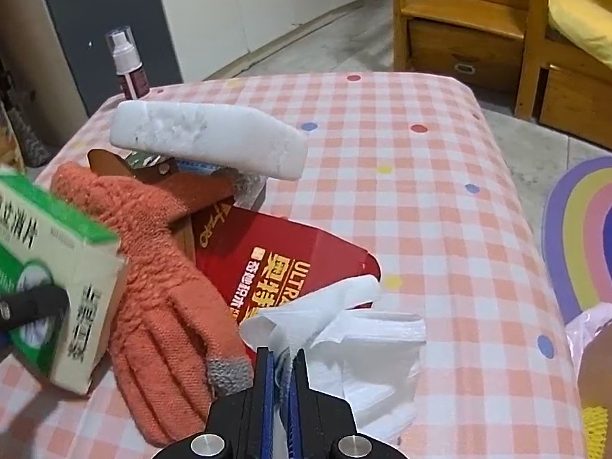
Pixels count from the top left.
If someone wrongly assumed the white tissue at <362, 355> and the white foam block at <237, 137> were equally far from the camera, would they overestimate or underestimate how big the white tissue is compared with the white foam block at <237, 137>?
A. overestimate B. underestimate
A

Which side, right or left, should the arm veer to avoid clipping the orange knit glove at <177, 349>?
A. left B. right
B

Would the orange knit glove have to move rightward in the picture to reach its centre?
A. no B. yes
B

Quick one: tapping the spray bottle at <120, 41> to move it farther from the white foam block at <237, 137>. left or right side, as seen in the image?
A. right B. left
A

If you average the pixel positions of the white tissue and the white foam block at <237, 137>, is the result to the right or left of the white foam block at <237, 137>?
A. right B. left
A

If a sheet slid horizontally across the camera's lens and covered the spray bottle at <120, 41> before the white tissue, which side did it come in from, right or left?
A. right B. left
B

